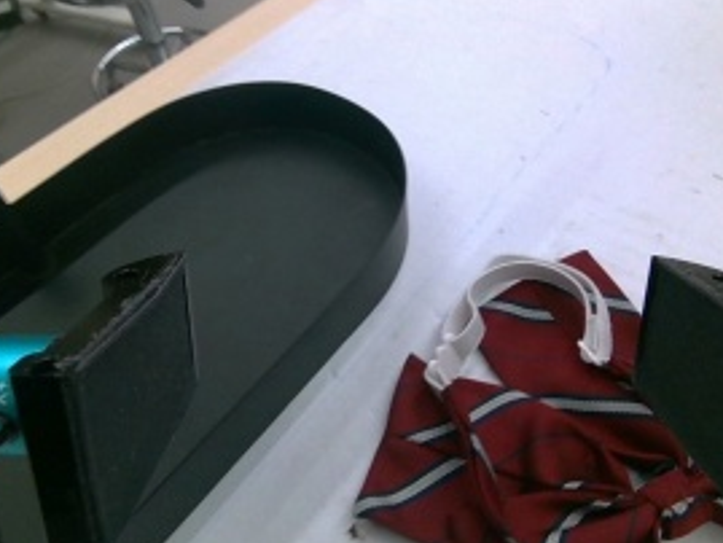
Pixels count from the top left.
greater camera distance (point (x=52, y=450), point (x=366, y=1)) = point (x=366, y=1)
